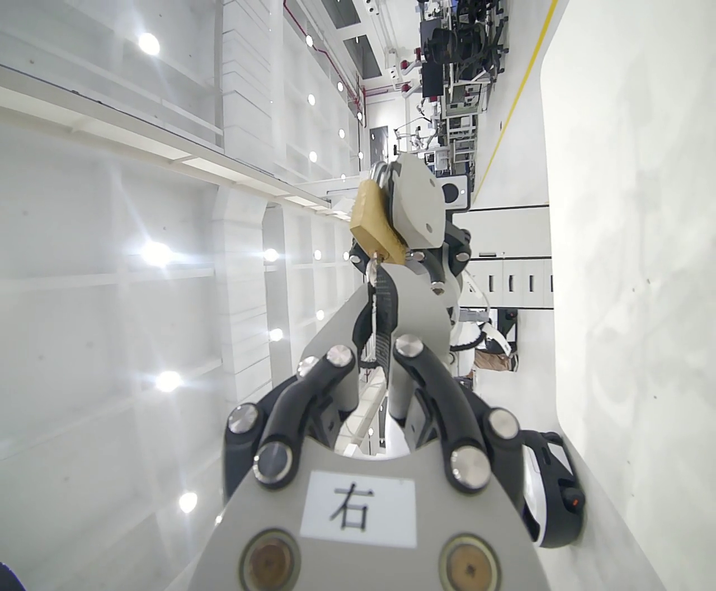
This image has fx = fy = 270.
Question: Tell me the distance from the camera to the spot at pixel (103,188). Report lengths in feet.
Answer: 8.9

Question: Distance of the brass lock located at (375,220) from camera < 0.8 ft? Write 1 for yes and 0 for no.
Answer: 1

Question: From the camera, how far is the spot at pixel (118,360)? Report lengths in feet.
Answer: 9.4

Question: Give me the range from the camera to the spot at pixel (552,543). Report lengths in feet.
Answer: 4.3

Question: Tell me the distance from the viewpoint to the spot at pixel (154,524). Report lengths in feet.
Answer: 10.0

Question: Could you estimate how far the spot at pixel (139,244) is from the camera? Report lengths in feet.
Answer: 9.9

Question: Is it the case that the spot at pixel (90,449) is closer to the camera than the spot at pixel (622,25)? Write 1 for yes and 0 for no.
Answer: 0

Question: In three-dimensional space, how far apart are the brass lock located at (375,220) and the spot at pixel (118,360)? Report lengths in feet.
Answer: 13.0

